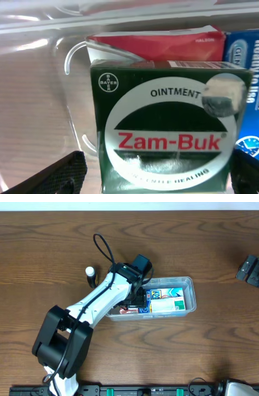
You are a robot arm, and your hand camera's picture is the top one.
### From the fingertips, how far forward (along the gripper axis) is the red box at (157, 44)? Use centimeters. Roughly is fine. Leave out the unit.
2

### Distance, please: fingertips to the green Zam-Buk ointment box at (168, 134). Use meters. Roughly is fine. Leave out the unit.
0.03

